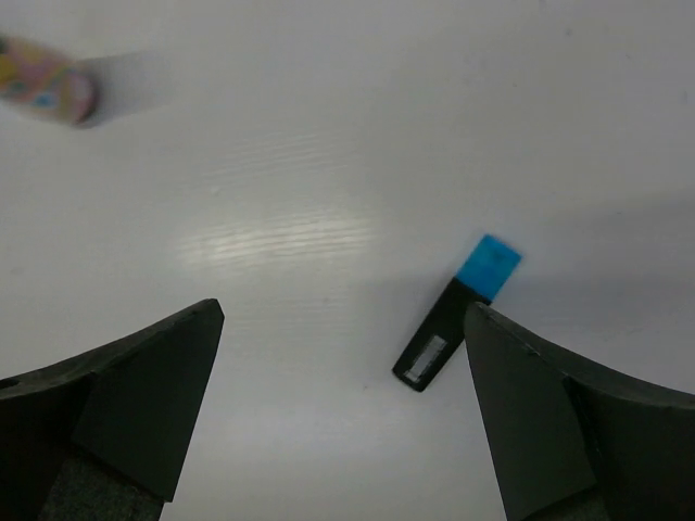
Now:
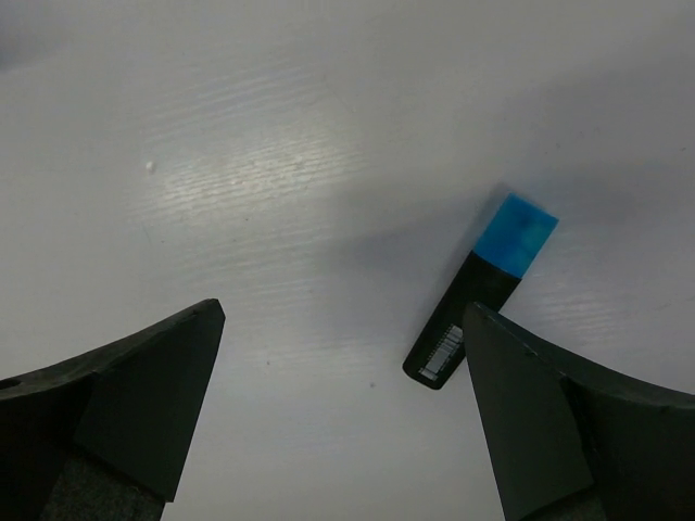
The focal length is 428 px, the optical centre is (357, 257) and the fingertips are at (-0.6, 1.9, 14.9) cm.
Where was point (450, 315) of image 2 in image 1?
[434, 326]
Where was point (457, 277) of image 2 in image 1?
[442, 296]
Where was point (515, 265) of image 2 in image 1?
[487, 290]
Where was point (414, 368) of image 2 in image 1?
[401, 371]
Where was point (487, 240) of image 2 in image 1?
[466, 269]
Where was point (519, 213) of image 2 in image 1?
[492, 249]
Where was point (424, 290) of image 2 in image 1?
[413, 307]
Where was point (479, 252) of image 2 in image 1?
[460, 278]
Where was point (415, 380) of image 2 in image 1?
[402, 382]
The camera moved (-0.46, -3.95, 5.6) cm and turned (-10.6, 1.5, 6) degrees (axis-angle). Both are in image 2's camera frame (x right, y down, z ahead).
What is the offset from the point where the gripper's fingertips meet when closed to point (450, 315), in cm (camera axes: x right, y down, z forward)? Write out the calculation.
Match in image 1: (434, 326)
Lens distortion: small
Without the rotation = (434, 326) rotated by (10.6, -1.5, -6) degrees = (424, 239)
Shift in y = 239 - 315 = -76 px
Pixels from centre = 239 - 257 = -18 px
Depth = (focal length * move down - pixels from centre * move ahead) / shift = (428 * (-3.95) - (-18) * 5.6) / (-76) = (-1690.6 - (-100.8)) / (-76) = -1589.8 / (-76) = 20.9 cm
Right of the camera = (x - centre x) * depth / focal length = (450 - 357) * 20.9 / 428 = 4.5 cm
Down from the camera = (y - centre y) * depth / focal length = (315 - 257) * 20.9 / 428 = 2.8 cm
Offset = (right, down, depth) - fingertips = (4.5, 2.8, 20.9) - (-0.6, 1.9, 14.9) = (5.1, 0.9, 6.0) cm
Would the fingertips close on that exact spot? no
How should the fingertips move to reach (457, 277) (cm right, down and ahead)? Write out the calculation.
Match in image 1: (442, 296)
Lens distortion: small
Without the rotation = (442, 296) rotated by (10.6, -1.5, -6) degrees = (430, 208)
Shift in y = 208 - 277 = -69 px
Pixels from centre = 208 - 257 = -49 px
Depth = (focal length * move down - pixels from centre * move ahead) / shift = (428 * (-3.95) - (-49) * 5.6) / (-69) = (-1690.6 - (-274.4)) / (-69) = -1416.2 / (-69) = 20.5 cm
Right of the camera = (x - centre x) * depth / focal length = (457 - 357) * 20.5 / 428 = 4.8 cm
Down from the camera = (y - centre y) * depth / focal length = (277 - 257) * 20.5 / 428 = 1.0 cm
Offset = (right, down, depth) - fingertips = (4.8, 1.0, 20.5) - (-0.6, 1.9, 14.9) = (5.4, -0.9, 5.6) cm
Would the fingertips close on that exact spot? no
